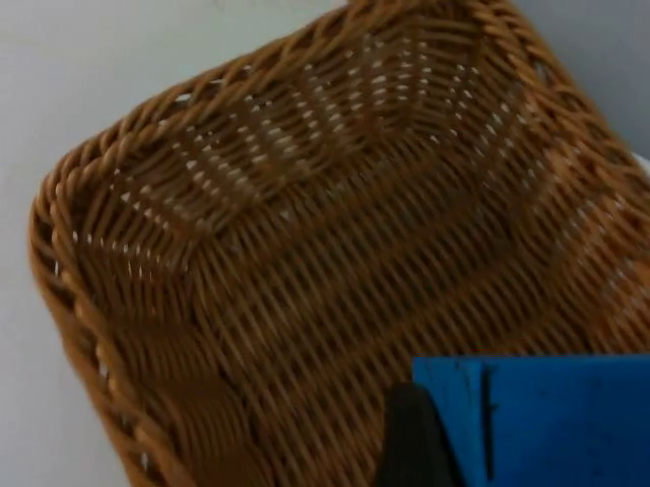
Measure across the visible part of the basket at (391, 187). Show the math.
True span ≈ 18.9 cm
Edges: (80, 376), (604, 125)
Span in the image = √((604 - 80)² + (376 - 125)²) = 581 px
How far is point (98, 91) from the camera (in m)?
0.284
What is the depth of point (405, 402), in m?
0.106
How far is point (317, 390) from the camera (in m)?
0.227
